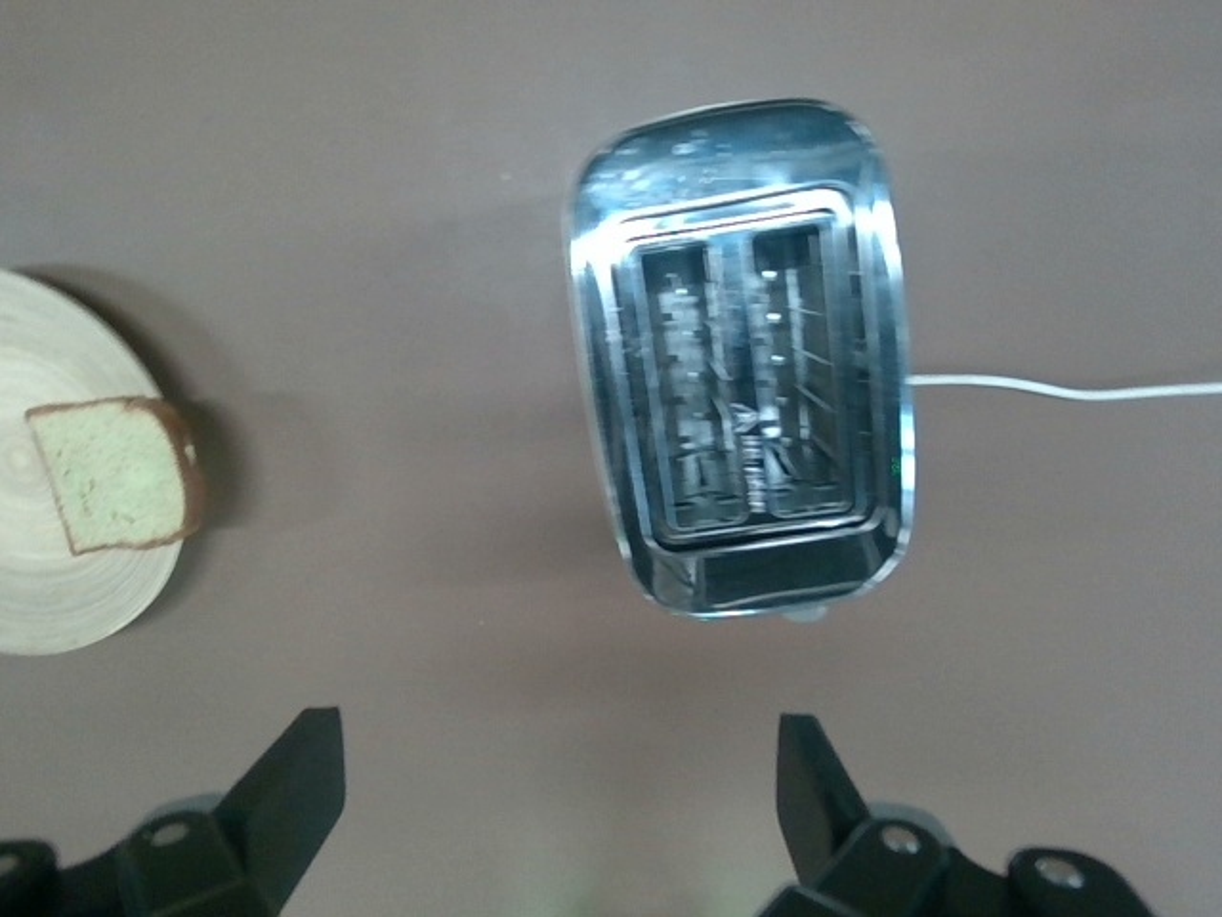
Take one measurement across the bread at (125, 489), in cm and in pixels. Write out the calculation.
True size: about 10.9 cm
Edges: (100, 401), (142, 548)
Size in the image = sqrt((142 - 100)^2 + (548 - 401)^2) = 153 px
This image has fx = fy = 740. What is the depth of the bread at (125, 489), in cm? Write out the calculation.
Depth = focal length * true size / size in the image = 740 * 10.9 / 153 = 52.7 cm
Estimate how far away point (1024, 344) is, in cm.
52.4
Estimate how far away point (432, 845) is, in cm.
65.4
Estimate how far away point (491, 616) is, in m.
0.60
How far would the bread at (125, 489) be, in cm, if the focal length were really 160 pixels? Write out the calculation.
Depth = focal length * true size / size in the image = 160 * 10.9 / 153 = 11.4 cm
